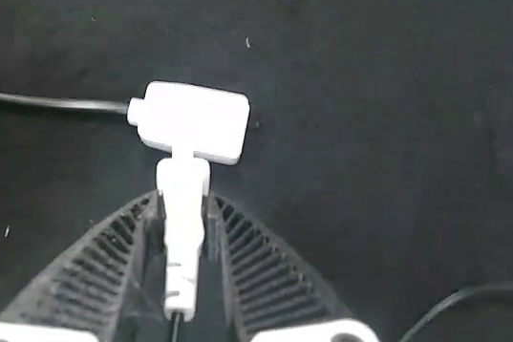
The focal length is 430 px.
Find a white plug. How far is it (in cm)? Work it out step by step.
Position in the image: (174, 114)
Edge pixels: (128, 108), (245, 131)
Size in the image = √((245 - 128)² + (131 - 108)²) = 119 px
Real size ≈ 5.7 cm
Depth = focal length × real size / size in the image = 430 × 5.7 / 119 = 20.6 cm
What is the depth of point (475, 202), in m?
0.22
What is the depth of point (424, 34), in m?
0.24
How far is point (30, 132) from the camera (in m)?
0.21
